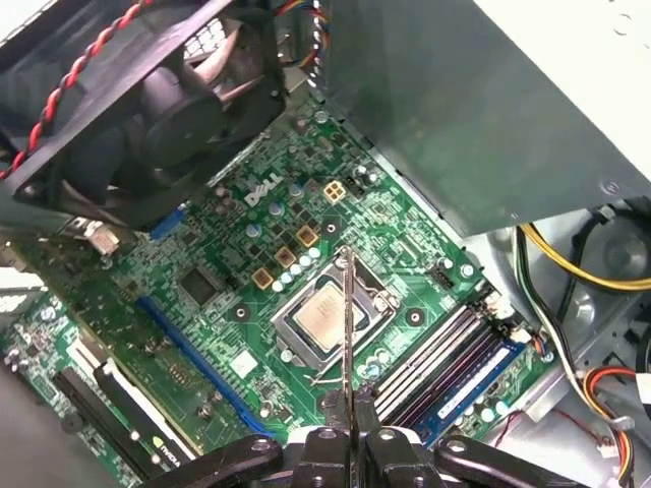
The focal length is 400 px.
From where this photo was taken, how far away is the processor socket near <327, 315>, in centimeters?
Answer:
24.0 centimeters
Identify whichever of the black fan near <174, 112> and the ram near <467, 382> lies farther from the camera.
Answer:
the ram
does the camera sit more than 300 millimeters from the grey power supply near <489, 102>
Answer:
nope
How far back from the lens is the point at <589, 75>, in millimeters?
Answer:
112 millimeters
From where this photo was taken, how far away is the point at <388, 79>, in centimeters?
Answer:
18.6 centimeters
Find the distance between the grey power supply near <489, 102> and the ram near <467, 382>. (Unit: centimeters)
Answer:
16.0 centimeters
